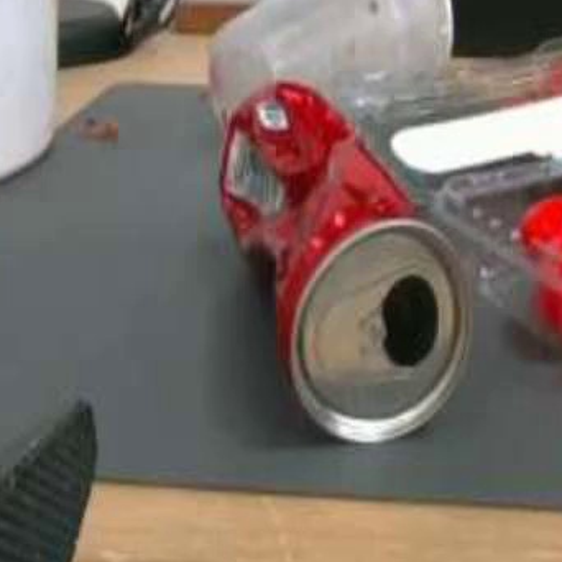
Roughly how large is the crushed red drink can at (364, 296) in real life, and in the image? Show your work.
True size ≈ 13.3 cm
Opposite edges: (281, 83), (415, 427)
Size in the image = sqrt((415 - 281)^2 + (427 - 83)^2) = 369 px
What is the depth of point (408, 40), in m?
0.48
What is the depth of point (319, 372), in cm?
22.7
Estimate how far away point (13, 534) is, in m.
0.09
